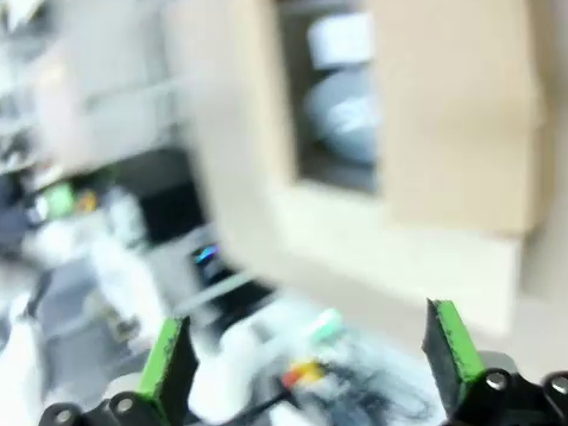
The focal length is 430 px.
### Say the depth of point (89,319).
471.7 centimeters

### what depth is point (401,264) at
45.9 centimeters

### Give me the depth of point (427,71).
33.6 centimeters

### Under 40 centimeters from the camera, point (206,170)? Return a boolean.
false

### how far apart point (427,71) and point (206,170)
66.8 centimeters

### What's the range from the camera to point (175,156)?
243.8 centimeters

